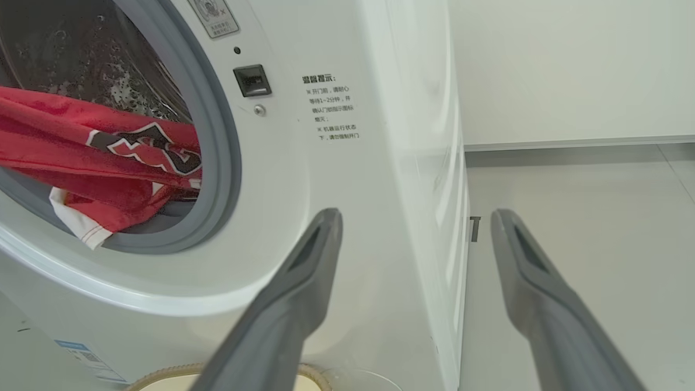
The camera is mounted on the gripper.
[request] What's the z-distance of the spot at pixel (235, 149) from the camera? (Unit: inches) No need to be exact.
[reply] About 11 in.
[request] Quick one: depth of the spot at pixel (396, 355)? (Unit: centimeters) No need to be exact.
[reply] 35 cm.
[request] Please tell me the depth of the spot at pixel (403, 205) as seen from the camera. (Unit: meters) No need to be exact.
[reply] Looks like 0.25 m.
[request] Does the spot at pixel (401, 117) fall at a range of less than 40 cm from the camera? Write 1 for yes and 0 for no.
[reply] 1
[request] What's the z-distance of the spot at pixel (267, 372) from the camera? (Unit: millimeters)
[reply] It's 64 mm away.
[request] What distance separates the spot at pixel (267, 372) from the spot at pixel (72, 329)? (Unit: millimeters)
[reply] My estimate is 552 mm.
